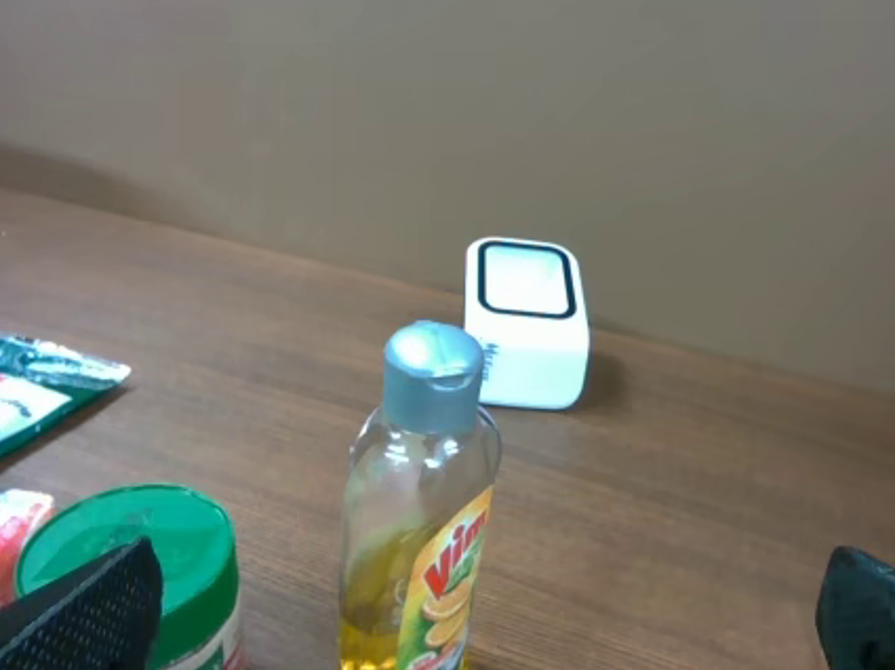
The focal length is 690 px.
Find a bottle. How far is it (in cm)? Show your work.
Pixel: (424, 458)
Endpoints: (343, 510), (485, 527)
Apparent size = sqrt((485 - 343)^2 + (527 - 510)^2) = 143 px
True size ≈ 4.7 cm
Distance from the camera = focal length * true size / apparent size = 690 * 4.7 / 143 = 22.7 cm
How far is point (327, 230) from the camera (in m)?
0.684
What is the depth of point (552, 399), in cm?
49.2
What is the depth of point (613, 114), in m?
0.558
